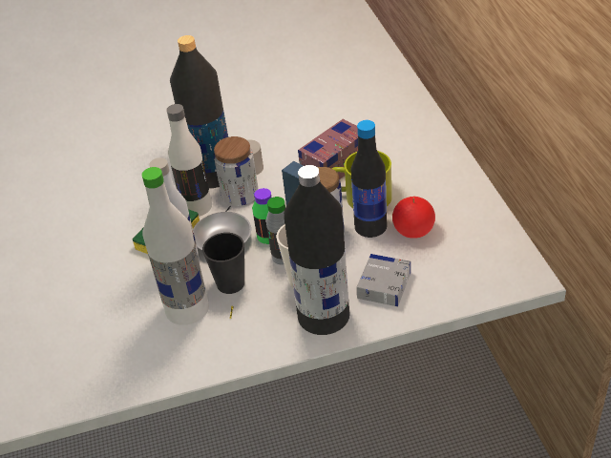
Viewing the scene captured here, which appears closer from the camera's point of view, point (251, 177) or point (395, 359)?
point (251, 177)

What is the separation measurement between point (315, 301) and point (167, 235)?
0.253 metres

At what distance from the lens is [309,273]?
4.424ft

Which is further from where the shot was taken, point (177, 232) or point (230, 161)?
point (230, 161)

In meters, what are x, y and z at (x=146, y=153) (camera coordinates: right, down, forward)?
(-0.334, -0.159, 1.848)

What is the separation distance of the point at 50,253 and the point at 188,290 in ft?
1.179

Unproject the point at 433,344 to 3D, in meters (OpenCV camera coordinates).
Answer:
(0.337, 0.305, 2.311)

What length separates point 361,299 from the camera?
1495mm

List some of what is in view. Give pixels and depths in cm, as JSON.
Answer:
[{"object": "bottle", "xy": [368, 184], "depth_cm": 151.9}, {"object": "box", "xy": [384, 280], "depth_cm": 148.5}]

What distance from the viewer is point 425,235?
5.176 ft

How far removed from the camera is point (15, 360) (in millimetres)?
1461

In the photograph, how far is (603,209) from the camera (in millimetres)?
1494

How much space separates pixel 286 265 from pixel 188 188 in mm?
277

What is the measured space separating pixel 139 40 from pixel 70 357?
1002mm

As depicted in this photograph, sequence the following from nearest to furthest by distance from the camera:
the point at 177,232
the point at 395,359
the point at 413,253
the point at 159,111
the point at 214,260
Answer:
the point at 177,232 < the point at 214,260 < the point at 413,253 < the point at 159,111 < the point at 395,359

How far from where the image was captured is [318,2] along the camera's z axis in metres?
2.255

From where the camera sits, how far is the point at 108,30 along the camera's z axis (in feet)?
7.355

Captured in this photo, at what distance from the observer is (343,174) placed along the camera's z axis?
1.732 meters
